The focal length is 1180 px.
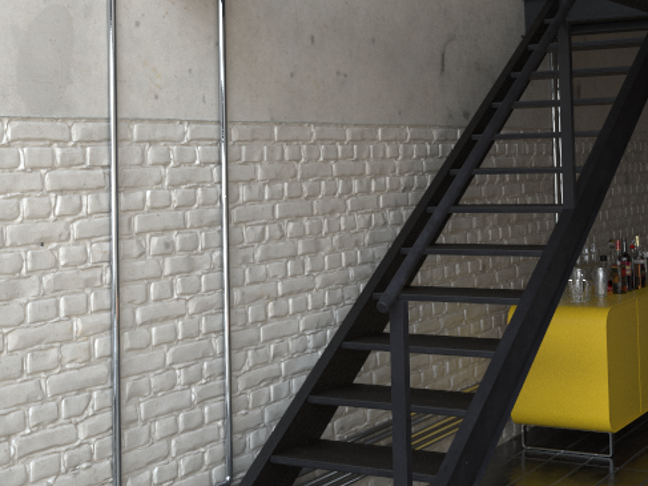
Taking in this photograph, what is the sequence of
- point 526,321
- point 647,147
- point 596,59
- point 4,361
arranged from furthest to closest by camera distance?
point 647,147 → point 596,59 → point 526,321 → point 4,361

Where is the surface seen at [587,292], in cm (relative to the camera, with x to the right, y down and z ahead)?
(143, 27, 637)

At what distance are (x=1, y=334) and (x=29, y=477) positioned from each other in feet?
1.47

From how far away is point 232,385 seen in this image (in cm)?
449

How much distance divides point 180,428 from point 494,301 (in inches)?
50.2

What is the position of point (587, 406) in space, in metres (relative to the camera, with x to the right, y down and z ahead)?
(1.35, 0.83, 6.11)

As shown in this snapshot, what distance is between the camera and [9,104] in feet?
11.6

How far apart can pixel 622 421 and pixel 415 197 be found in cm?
171

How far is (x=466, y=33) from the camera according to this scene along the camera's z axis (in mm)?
6111

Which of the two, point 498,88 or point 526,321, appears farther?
point 498,88

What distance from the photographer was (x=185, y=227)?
426 cm

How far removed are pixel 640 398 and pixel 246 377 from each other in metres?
2.84

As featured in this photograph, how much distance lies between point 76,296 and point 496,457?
313cm

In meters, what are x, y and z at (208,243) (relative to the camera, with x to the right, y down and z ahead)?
(-0.42, 0.00, 4.35)

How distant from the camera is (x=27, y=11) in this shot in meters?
3.58

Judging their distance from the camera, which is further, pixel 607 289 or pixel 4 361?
pixel 607 289

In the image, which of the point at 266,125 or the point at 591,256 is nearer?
the point at 266,125

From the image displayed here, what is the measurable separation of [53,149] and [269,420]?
152 centimetres

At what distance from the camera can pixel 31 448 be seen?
3.68 m

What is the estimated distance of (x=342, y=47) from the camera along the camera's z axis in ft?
16.7

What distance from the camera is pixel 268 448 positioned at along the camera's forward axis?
171 inches

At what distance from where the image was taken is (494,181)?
253 inches

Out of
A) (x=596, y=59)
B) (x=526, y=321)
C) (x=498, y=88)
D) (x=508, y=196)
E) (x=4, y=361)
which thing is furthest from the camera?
(x=596, y=59)
